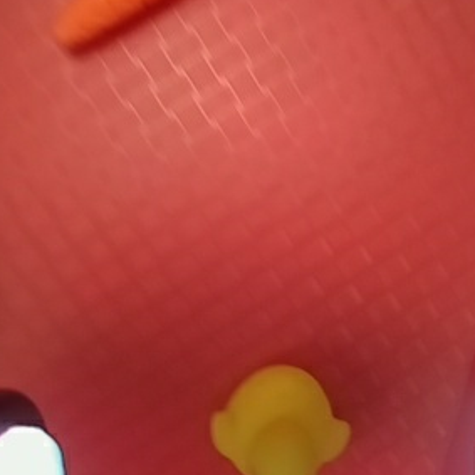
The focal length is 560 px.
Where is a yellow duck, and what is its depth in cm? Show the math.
Pixel: (281, 432)
Edge pixels: (240, 472), (323, 389)
Span in pixels = √((323 − 240)² + (472 − 389)²) = 117 px
True span ≈ 3.1 cm
Distance from the camera = focal length × true span / span in pixels = 560 × 3.1 / 117 = 14.8 cm
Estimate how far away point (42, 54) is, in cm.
14.3
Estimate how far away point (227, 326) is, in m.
0.155
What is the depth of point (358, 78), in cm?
15.1
